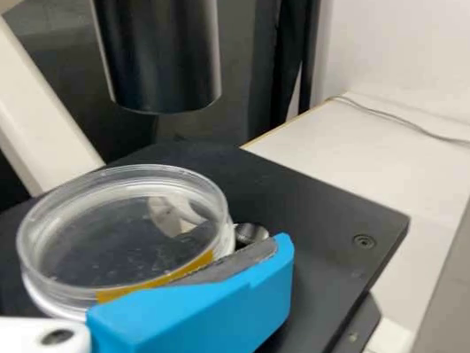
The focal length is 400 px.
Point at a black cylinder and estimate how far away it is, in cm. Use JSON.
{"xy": [160, 51], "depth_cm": 14.1}
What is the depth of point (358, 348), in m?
0.173
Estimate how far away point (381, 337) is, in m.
0.178
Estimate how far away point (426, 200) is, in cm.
61.6
